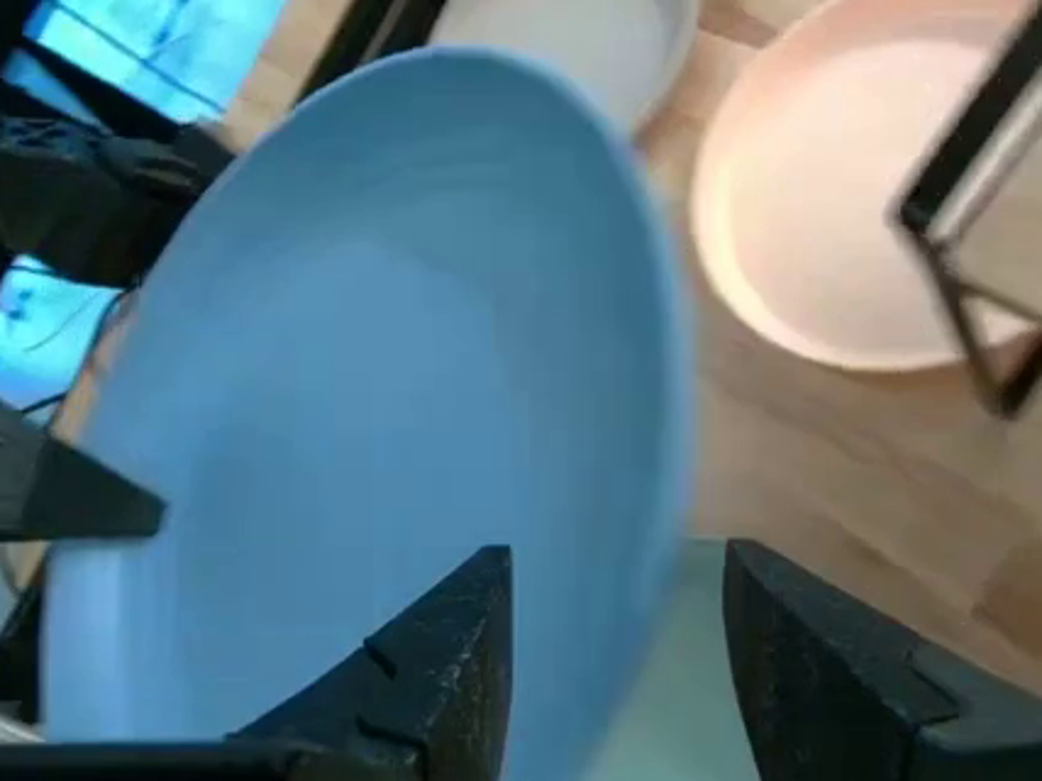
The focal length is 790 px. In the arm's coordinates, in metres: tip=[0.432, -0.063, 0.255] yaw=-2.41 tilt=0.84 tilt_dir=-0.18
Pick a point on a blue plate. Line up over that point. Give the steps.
Blue plate: pixel (396, 394)
Where the gripper would land: (643, 578)
Gap right in the image ≈ -0.081 m
Gap up in the image ≈ 0.051 m
Image right, in the arm's axes = (cos(yaw), sin(yaw)) = (cos(-2.41), sin(-2.41)) = (-0.744, -0.668)
Image up, in the arm's axes = (-sin(yaw), cos(yaw)) = (0.668, -0.744)
Move = gap right × image right + gap up × image up = -0.081 × (-0.744, -0.668) + 0.051 × (0.668, -0.744) = (0.094, 0.016) m
Goal = tip + move = (0.432, -0.063) + (0.094, 0.016) = (0.526, -0.047) m
Length of the move = √(0.094² + 0.016²) = 0.095 m
Lined up before moving (within 0.02 m)? 0.095 ≥ 0.02, so no
